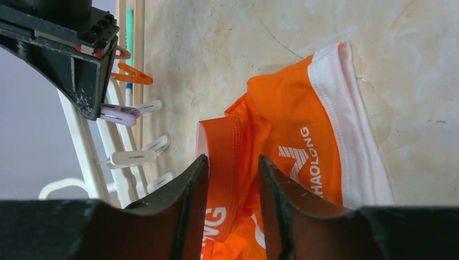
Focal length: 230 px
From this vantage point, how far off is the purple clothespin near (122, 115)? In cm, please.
25.6 centimeters
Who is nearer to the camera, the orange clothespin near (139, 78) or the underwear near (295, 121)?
the underwear
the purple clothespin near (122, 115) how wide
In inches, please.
0.8 inches
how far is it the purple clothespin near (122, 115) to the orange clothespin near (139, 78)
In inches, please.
5.0 inches
